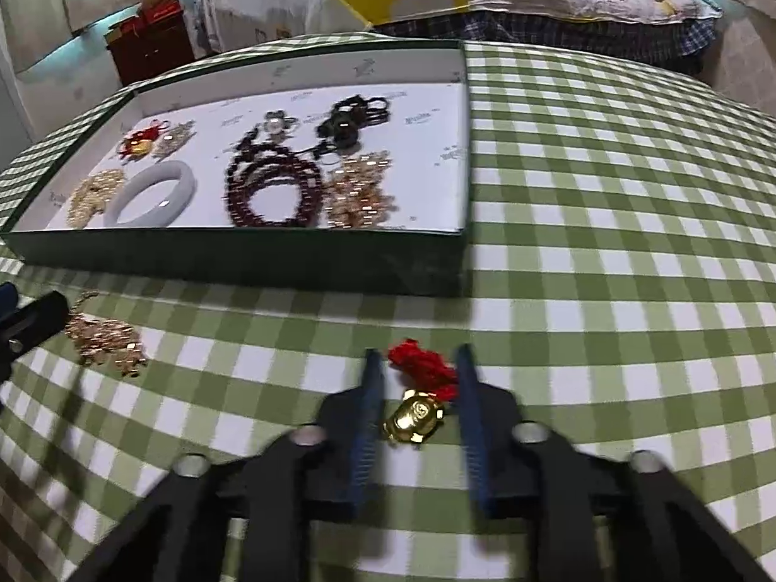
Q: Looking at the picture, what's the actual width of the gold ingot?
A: The breadth of the gold ingot is about 14 millimetres.
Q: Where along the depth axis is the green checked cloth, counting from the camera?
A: From the viewpoint of this photo, the green checked cloth is 148 millimetres away.
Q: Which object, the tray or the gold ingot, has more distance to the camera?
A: Of the two, the tray and the gold ingot, the farther is the tray.
